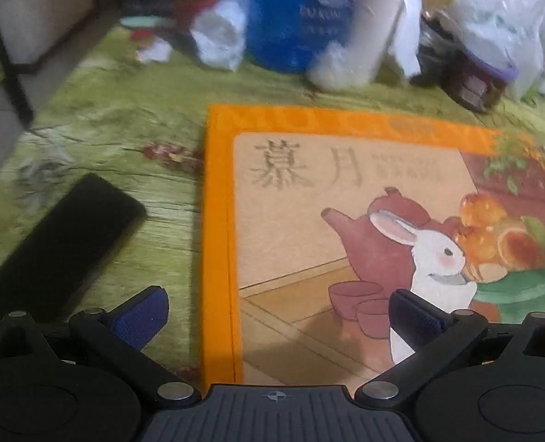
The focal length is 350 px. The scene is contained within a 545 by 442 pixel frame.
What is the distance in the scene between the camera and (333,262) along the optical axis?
0.778 feet

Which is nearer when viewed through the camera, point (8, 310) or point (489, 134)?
point (8, 310)

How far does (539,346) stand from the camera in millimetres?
73

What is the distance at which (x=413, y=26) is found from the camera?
0.342m

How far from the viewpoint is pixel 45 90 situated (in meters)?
1.440

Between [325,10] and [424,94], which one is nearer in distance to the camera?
[325,10]

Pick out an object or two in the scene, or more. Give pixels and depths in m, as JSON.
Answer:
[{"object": "orange box lid", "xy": [393, 238], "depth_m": 0.250}, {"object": "black phone", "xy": [60, 248], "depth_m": 0.231}, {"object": "green patterned cloth", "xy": [115, 127], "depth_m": 0.320}, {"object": "leaning white paper roll", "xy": [375, 21], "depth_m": 0.326}]

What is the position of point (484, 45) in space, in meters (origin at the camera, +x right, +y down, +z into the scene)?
(0.302, -0.249, 0.382)

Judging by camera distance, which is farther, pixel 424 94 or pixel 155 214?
pixel 424 94

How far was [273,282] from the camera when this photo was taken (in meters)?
0.226

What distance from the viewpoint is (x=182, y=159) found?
0.306 metres

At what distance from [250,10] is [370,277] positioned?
315 mm

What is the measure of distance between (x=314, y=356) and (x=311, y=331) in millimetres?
16

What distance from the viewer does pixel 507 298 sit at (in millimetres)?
231

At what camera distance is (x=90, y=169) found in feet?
0.941

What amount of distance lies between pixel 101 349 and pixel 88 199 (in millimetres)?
218

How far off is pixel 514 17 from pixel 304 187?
0.474m

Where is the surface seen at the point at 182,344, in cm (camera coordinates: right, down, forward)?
(-6.0, 8.3, 21.8)
